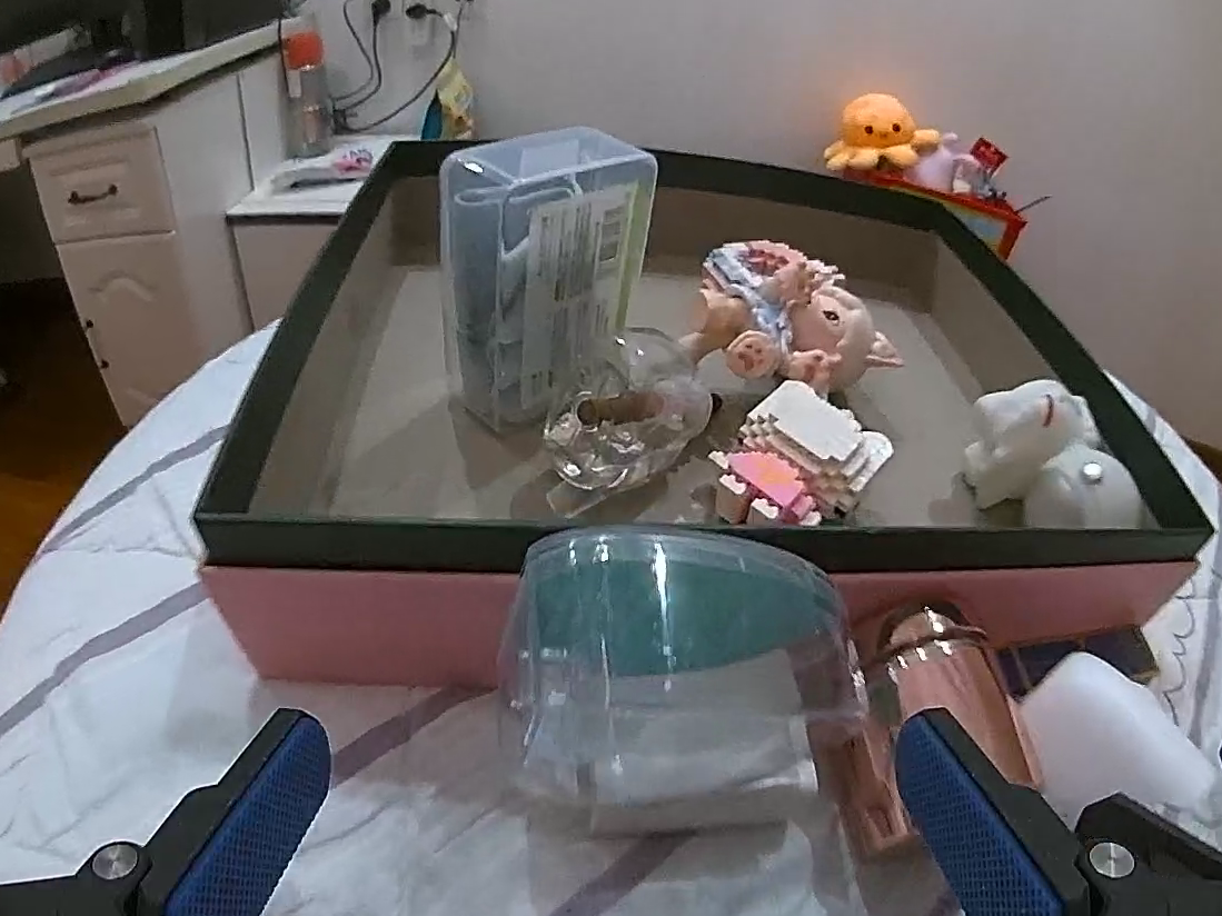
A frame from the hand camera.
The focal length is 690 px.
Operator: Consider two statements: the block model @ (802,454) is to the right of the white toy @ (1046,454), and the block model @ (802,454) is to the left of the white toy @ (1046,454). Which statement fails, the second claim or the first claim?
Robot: the first claim
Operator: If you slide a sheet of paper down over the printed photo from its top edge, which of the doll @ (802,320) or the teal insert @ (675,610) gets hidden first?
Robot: the doll
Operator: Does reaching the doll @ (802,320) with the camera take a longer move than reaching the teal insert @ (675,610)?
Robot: yes
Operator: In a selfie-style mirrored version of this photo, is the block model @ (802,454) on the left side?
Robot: yes
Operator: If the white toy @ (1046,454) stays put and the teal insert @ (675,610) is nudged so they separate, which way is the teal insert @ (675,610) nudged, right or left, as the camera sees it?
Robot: left
